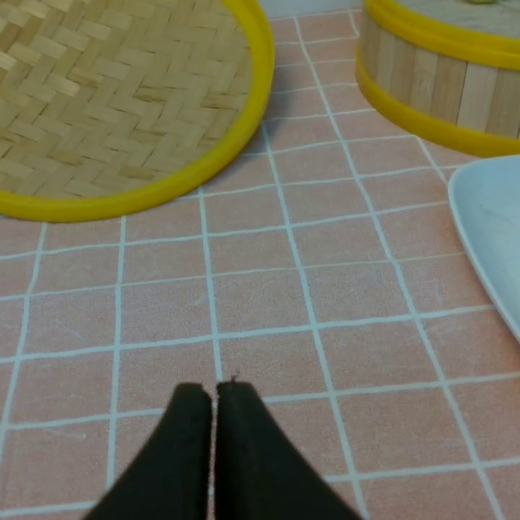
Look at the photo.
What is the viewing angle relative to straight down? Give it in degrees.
48
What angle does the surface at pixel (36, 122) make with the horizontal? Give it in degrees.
14
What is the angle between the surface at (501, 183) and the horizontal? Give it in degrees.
37
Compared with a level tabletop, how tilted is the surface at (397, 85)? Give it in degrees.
90
